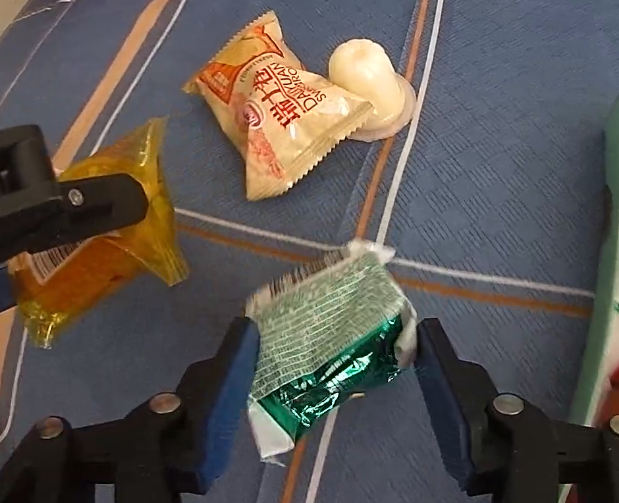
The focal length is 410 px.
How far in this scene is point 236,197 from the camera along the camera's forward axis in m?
0.196

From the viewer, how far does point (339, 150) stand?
0.190 meters

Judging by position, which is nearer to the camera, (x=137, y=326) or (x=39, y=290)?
(x=39, y=290)

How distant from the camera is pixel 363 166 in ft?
0.601

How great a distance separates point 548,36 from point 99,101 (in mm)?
306

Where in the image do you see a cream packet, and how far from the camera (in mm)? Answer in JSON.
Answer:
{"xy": [284, 111], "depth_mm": 166}

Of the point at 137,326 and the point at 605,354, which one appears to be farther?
the point at 137,326

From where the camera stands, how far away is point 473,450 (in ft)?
0.227

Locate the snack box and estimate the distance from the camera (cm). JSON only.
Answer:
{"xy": [614, 216], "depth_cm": 12.1}

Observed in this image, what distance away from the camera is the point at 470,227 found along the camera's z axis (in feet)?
0.525

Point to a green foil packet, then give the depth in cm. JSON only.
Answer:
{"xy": [330, 341], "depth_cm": 12.1}

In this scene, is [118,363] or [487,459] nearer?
[487,459]

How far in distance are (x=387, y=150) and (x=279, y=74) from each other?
0.062 meters

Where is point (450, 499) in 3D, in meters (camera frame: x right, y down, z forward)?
(0.052, 0.097, 0.128)

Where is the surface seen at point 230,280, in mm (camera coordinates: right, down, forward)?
(-36, 14, 182)

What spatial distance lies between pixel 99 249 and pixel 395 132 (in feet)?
0.459

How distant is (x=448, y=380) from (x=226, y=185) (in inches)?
5.86

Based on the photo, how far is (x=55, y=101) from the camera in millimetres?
284

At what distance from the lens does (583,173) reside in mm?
151

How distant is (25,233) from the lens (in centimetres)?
8.4
